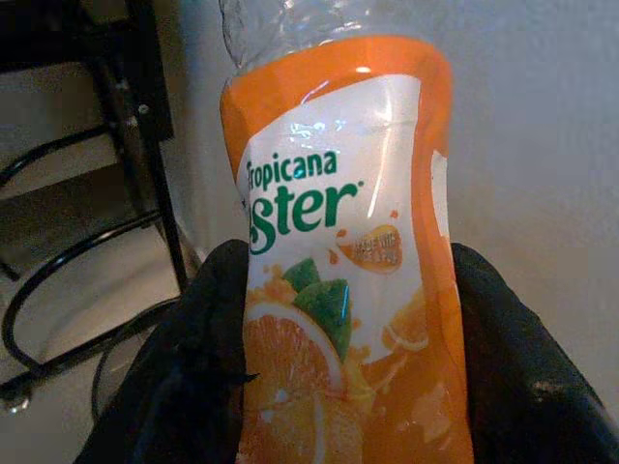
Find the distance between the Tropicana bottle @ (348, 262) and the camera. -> About 6.8cm
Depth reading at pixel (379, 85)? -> About 7.4cm
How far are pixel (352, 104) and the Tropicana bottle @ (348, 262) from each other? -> About 3.0cm
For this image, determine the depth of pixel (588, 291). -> About 17.9cm
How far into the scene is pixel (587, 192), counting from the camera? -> About 16.3cm
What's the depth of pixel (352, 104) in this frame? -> About 7.3cm
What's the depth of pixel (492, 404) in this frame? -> About 6.0cm
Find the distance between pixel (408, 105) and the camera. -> About 7.4cm
